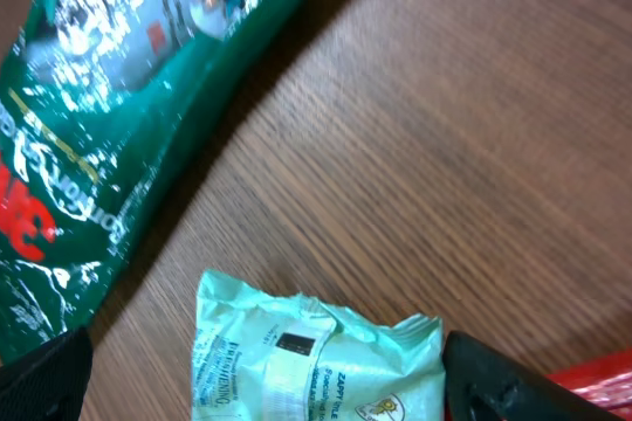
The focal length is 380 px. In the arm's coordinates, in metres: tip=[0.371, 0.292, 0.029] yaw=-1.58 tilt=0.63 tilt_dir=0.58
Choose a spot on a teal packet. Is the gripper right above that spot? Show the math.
Teal packet: pixel (297, 361)
Spot straight below the gripper: (273, 343)
Error right in the image ≈ 0.007 m
Error up in the image ≈ -0.004 m
Image right, in the arm's axes = (cos(yaw), sin(yaw)) = (cos(-1.58), sin(-1.58)) = (-0.009, -1.000)
Image up, in the arm's axes = (-sin(yaw), cos(yaw)) = (1.000, -0.009)
Move = error right × image right + error up × image up = 0.007 × (-0.009, -1.000) + (-0.004) × (1.000, -0.009) = (-0.004, -0.007) m
Target = tip + move = (0.371, 0.292) + (-0.004, -0.007) = (0.367, 0.285) m
Distance to move = √((-0.004)² + (-0.007)²) = 0.008 m
Lined up (within 0.02 m)? 0.008 < 0.02, so yes
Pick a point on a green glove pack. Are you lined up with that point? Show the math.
Green glove pack: pixel (102, 103)
Spot straight below the gripper: (273, 343)
Error right in the image ≈ -0.084 m
Error up in the image ≈ 0.083 m
Image right, in the arm's axes = (cos(yaw), sin(yaw)) = (cos(-1.58), sin(-1.58)) = (-0.009, -1.000)
Image up, in the arm's axes = (-sin(yaw), cos(yaw)) = (1.000, -0.009)
Move = error right × image right + error up × image up = -0.084 × (-0.009, -1.000) + 0.083 × (1.000, -0.009) = (0.084, 0.083) m
Target = tip + move = (0.371, 0.292) + (0.084, 0.083) = (0.455, 0.375) m
Distance to move = √(0.084² + 0.083²) = 0.118 m
Lined up (within 0.02 m)? 0.118 ≥ 0.02, so no
